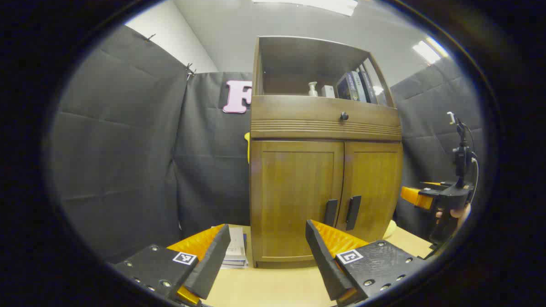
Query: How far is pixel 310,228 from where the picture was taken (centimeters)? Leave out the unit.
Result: 13.5
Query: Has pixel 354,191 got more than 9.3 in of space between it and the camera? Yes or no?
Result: yes
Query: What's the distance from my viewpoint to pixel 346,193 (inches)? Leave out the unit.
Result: 12.7
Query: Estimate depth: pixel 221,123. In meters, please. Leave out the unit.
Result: 1.000
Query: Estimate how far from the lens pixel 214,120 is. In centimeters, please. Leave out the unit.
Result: 99.7
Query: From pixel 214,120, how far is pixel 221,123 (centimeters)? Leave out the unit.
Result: 7.0
